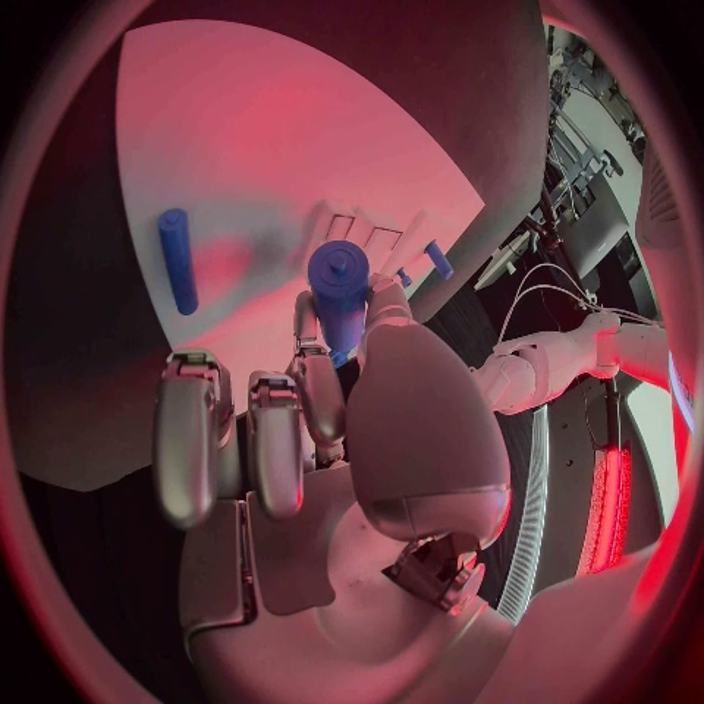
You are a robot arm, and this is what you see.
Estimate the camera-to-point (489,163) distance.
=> 15.5 centimeters
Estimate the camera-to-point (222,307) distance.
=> 12.7 centimeters
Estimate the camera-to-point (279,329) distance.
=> 19.7 centimeters
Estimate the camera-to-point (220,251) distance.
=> 9.5 centimeters
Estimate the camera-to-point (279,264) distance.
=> 13.2 centimeters
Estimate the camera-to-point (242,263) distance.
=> 11.2 centimeters
